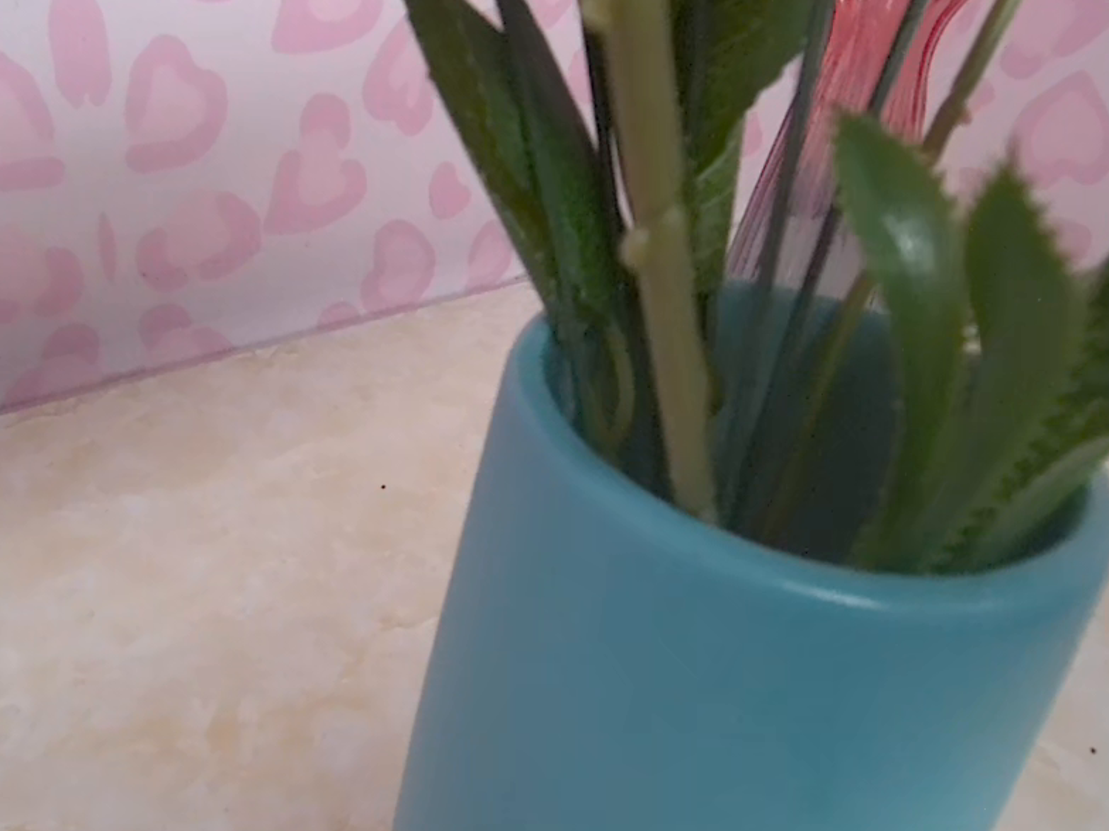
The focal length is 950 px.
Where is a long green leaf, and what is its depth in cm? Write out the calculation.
Location: (890, 191)
Endpoints: (895, 141), (916, 514)
Apparent span = sqrt((916 - 895)^2 + (514 - 141)^2) = 374 px
Physical span: about 3.2 cm
Distance = focal length * physical span / apparent span = 950 * 3.2 / 374 = 8.1 cm
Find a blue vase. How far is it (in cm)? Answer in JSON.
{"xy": [720, 734], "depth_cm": 9.9}
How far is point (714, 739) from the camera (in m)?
0.099
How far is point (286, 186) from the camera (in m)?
0.562
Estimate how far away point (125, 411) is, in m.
0.501
